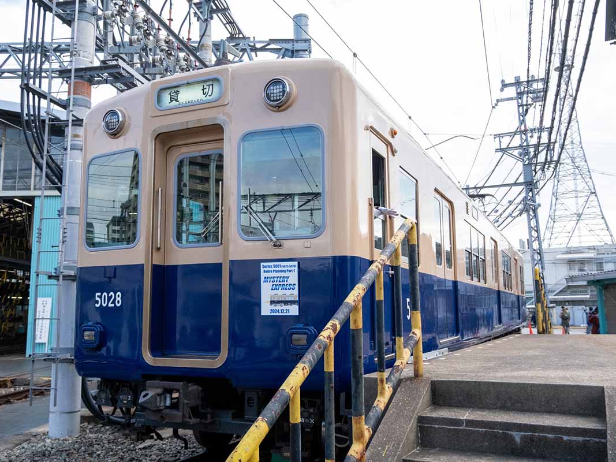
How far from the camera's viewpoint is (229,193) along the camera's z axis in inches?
179

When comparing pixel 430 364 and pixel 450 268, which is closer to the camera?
pixel 430 364

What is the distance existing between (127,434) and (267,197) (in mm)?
2536

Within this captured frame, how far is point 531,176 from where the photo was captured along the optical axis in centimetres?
2381

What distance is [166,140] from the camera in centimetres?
501

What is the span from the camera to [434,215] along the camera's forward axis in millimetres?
6830

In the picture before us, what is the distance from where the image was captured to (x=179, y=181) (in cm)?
500

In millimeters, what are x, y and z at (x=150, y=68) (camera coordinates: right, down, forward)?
(-3113, -3209, 11373)

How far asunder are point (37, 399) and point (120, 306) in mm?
7444

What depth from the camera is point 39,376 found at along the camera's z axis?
14010 millimetres

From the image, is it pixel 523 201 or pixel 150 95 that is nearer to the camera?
pixel 150 95

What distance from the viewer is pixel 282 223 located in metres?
4.38

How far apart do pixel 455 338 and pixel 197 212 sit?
4.17 metres

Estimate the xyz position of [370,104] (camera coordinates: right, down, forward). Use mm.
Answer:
(516, -1042, 4774)

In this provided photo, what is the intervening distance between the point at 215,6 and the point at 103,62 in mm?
5473

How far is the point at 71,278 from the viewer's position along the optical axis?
7432 millimetres

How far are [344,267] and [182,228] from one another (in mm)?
1567

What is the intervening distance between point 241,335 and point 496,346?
5.65 meters

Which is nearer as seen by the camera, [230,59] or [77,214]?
[77,214]

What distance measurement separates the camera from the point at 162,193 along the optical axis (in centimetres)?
494

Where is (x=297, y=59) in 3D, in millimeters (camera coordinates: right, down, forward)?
(-88, -1359, 4597)

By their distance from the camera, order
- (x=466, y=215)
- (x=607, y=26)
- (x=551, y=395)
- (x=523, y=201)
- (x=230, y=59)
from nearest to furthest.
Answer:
(x=551, y=395) < (x=607, y=26) < (x=466, y=215) < (x=230, y=59) < (x=523, y=201)

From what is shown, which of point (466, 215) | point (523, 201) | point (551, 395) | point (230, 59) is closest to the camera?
point (551, 395)
